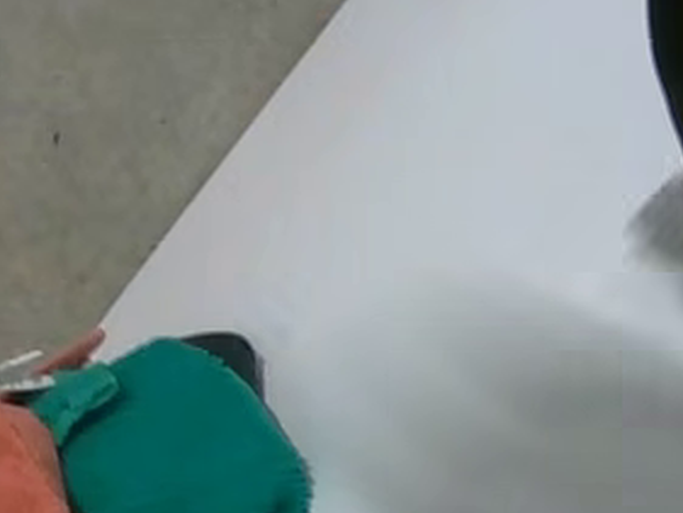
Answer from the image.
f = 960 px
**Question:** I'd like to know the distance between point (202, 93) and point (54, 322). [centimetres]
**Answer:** 19.0 centimetres

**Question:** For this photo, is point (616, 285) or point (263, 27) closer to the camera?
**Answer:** point (616, 285)

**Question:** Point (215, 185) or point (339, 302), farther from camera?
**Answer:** point (215, 185)

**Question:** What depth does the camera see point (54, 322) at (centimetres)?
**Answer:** 65.5 centimetres

